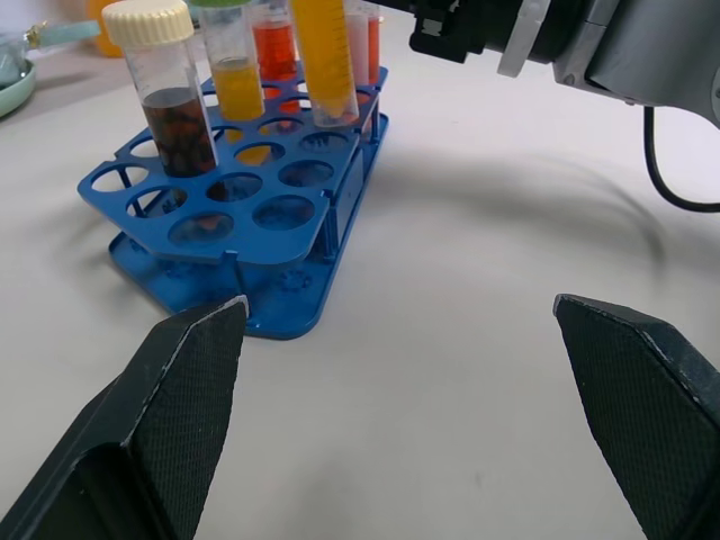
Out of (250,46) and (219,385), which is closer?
(219,385)

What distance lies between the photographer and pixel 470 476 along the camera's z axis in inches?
5.99

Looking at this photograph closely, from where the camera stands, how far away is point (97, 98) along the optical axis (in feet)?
1.438

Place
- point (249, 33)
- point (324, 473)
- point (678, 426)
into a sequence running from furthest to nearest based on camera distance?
point (249, 33), point (324, 473), point (678, 426)

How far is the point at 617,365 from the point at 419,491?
0.094 metres

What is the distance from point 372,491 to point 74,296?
0.180 m

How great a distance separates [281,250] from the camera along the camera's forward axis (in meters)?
0.187

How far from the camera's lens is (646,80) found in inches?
7.40

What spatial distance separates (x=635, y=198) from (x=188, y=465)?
298 millimetres

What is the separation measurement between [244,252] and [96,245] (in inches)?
5.02

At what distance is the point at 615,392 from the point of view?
0.079 metres

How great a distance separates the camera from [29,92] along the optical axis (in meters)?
0.407

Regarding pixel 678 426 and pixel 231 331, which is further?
pixel 231 331

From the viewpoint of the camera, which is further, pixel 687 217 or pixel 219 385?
pixel 687 217

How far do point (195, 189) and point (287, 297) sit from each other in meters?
0.071

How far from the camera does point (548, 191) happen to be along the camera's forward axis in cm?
28.7

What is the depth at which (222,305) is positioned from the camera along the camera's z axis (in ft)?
0.298

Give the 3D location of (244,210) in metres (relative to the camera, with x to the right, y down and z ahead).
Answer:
(-0.054, -0.028, 0.209)

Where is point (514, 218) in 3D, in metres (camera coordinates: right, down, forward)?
(0.091, -0.031, 0.265)

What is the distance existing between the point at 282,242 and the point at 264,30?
0.661 ft

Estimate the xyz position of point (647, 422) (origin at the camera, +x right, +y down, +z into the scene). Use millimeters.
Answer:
(45, 24, 70)

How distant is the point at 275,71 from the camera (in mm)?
327

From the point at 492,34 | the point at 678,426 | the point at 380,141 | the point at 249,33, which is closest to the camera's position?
the point at 678,426
